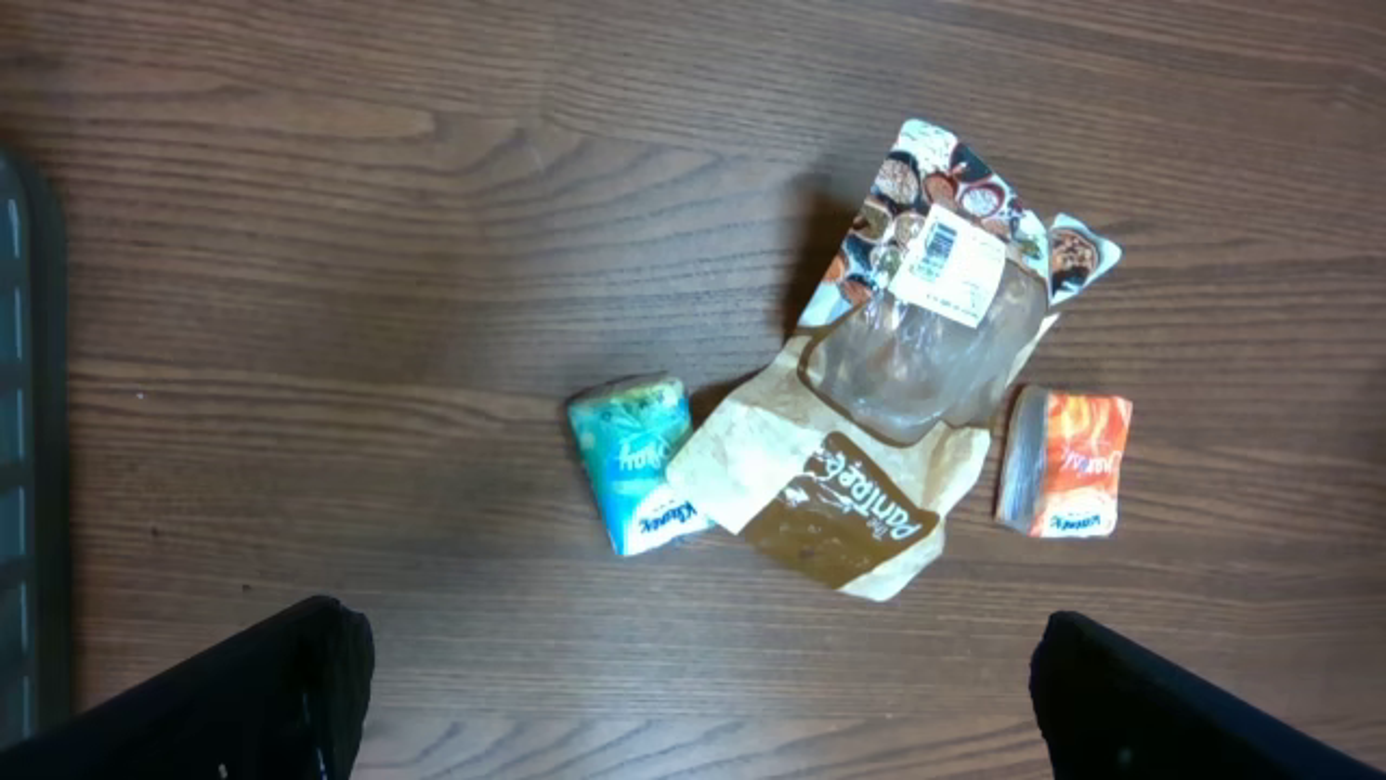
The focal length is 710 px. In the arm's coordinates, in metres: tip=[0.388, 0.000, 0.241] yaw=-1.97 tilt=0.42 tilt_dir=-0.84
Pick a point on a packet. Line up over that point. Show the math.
Packet: at (629, 414)
Spot straight below the gripper: (601, 432)
Gap right in the picture ≈ 0.012 m
Gap up in the picture ≈ 0.008 m
Picture right, in the arm's axes = (cos(yaw), sin(yaw)) = (cos(-1.97), sin(-1.97)) = (-0.389, -0.921)
Picture up, in the arm's axes = (-sin(yaw), cos(yaw)) = (0.921, -0.389)
Move = gap right · picture right + gap up · picture up = 0.012 · (-0.389, -0.921) + 0.008 · (0.921, -0.389) = (0.003, -0.014) m
Goal = tip + move = (0.388, 0.000) + (0.003, -0.014) = (0.391, -0.014) m
Length of the move = √(0.003² + (-0.014)²) = 0.014 m
Lined up before moving (within 0.02 m)? 0.014 < 0.02, so yes
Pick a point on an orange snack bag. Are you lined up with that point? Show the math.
Orange snack bag: at (1066, 443)
Spot straight below the gripper: (601, 432)
Gap right in the picture ≈ 0.229 m
Gap up in the picture ≈ -0.009 m
Picture right, in the arm's axes = (cos(yaw), sin(yaw)) = (cos(-1.97), sin(-1.97)) = (-0.389, -0.921)
Picture up, in the arm's axes = (-sin(yaw), cos(yaw)) = (0.921, -0.389)
Move = gap right · picture right + gap up · picture up = 0.229 · (-0.389, -0.921) + (-0.009) · (0.921, -0.389) = (-0.097, -0.207) m
Goal = tip + move = (0.388, 0.000) + (-0.097, -0.207) = (0.291, -0.207) m
Length of the move = √((-0.097)² + (-0.207)²) = 0.229 m
Lined up (within 0.02 m)? 0.229 ≥ 0.02, so no
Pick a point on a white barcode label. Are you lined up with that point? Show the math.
White barcode label: at (945, 280)
Spot straight below the gripper: (601, 432)
Gap right in the picture ≈ 0.141 m
Gap up in the picture ≈ 0.066 m
Picture right, in the arm's axes = (cos(yaw), sin(yaw)) = (cos(-1.97), sin(-1.97)) = (-0.389, -0.921)
Picture up, in the arm's axes = (-sin(yaw), cos(yaw)) = (0.921, -0.389)
Move = gap right · picture right + gap up · picture up = 0.141 · (-0.389, -0.921) + 0.066 · (0.921, -0.389) = (0.006, -0.156) m
Goal = tip + move = (0.388, 0.000) + (0.006, -0.156) = (0.394, -0.156) m
Length of the move = √(0.006² + (-0.156)²) = 0.156 m
Lined up (within 0.02 m)? 0.156 ≥ 0.02, so no
